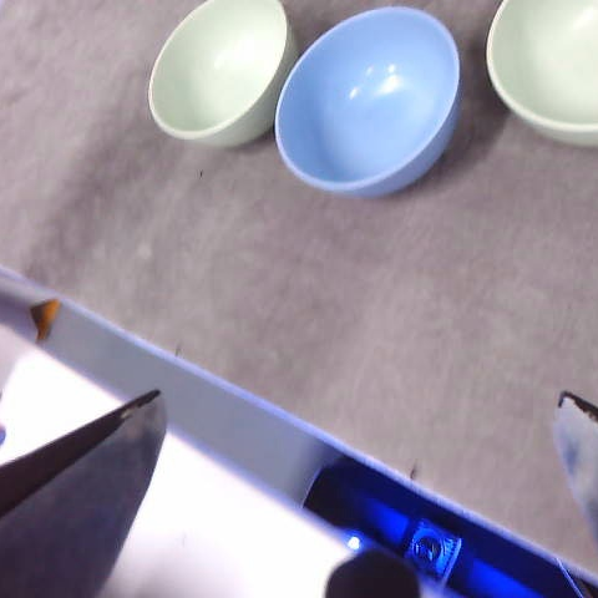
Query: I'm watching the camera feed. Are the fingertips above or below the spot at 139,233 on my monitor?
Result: Below.
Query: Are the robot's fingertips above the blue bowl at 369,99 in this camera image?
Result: No.
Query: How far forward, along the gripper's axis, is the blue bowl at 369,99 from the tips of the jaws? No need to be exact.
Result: Roughly 35cm.
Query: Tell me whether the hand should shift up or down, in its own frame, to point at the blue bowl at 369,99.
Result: Up.
